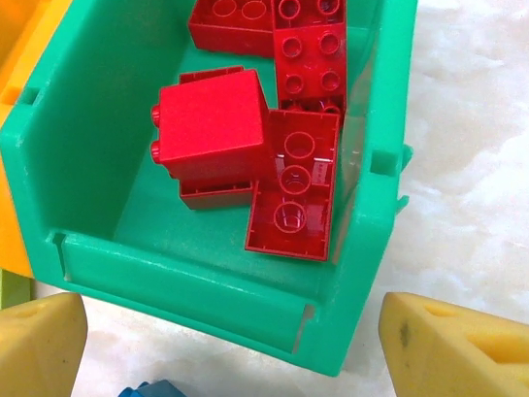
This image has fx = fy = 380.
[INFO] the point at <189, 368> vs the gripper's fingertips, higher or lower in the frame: Lower
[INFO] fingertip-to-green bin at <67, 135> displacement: Left: 6 cm, up: 2 cm, forward: 6 cm
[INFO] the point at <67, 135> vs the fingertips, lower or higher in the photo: Higher
